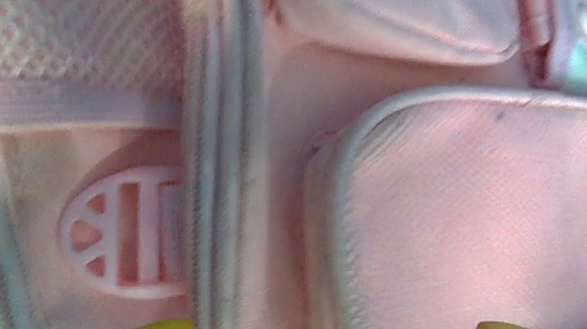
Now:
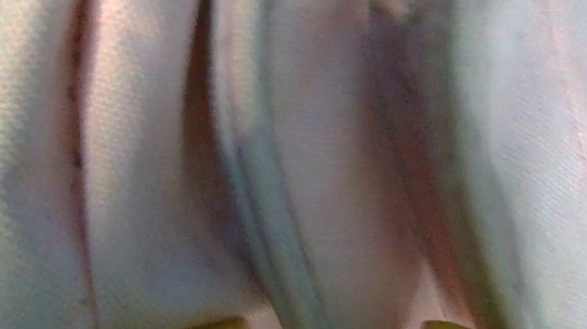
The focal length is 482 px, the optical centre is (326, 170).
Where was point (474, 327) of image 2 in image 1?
on the gripper
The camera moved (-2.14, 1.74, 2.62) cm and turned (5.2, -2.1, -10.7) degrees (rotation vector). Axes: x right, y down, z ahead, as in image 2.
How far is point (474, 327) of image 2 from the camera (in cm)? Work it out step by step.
In image 1: it moves with the camera, so can't triangulate
Depth by eye ≈ 9.1 cm
